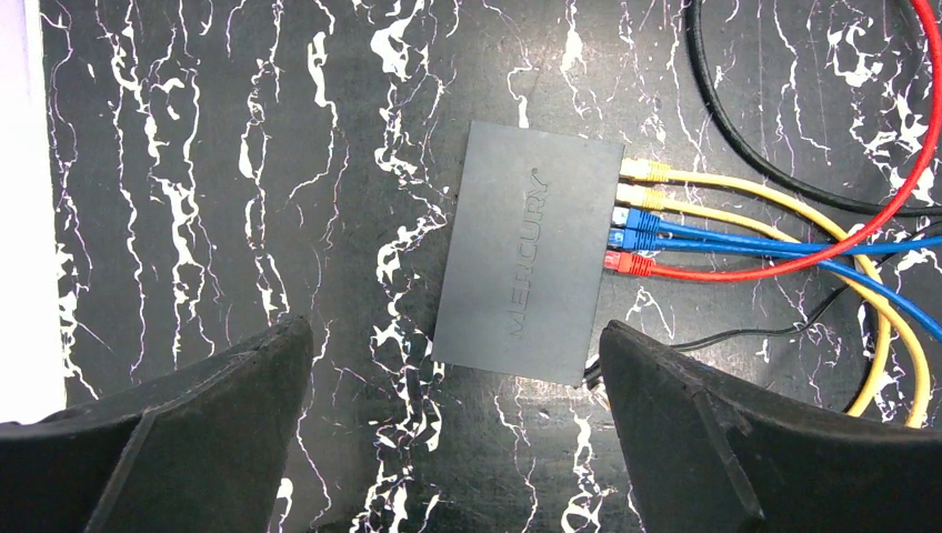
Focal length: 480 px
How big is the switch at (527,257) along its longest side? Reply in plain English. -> I'd say 156 mm.
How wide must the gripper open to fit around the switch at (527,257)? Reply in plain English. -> I'd estimate 99 mm.
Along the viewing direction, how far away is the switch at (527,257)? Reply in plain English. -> Close to 308 mm.
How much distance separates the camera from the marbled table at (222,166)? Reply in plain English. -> The camera is 343 mm from the marbled table at (222,166).
